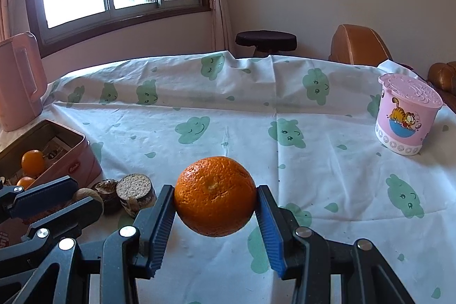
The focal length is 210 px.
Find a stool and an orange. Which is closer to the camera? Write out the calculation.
Stool: pixel (266, 41), depth ≈ 175.0 cm
Orange: pixel (215, 189), depth ≈ 10.2 cm
Comparison: 10.2 < 175.0
Answer: orange
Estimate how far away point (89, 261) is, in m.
0.061
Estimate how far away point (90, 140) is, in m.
0.277
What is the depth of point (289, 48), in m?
1.761
